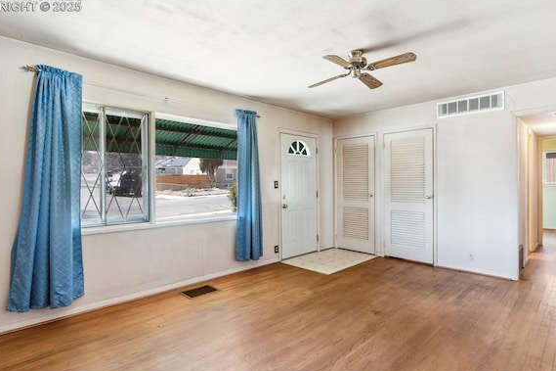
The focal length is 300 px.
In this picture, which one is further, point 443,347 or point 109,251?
point 109,251

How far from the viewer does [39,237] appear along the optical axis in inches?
108

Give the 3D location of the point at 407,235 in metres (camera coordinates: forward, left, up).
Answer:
(5.17, -2.20, -0.85)

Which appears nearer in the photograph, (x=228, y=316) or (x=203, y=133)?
(x=228, y=316)

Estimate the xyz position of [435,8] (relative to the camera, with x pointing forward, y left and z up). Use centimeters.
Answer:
(228, -117, 132)

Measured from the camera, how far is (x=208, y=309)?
10.6 feet

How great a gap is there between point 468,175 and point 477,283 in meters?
1.52

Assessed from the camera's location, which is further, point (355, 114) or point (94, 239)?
point (355, 114)

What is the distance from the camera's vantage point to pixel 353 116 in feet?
19.2

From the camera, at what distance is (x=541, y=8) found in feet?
7.52

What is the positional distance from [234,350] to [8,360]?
171cm

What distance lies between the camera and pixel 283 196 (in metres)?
5.24

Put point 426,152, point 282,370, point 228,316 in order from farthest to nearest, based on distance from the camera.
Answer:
point 426,152
point 228,316
point 282,370

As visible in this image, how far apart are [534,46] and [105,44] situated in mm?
4082

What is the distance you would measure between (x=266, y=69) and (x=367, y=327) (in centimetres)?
289

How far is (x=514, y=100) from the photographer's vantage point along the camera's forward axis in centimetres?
413

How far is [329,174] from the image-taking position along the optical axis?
242 inches

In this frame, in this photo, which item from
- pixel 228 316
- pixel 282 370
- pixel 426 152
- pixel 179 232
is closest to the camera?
pixel 282 370

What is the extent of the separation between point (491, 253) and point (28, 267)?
18.0ft

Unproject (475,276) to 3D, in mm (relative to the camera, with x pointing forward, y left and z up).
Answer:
(4300, -2773, -1278)

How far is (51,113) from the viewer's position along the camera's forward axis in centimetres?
282

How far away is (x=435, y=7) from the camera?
227cm

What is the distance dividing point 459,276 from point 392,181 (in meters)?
1.79
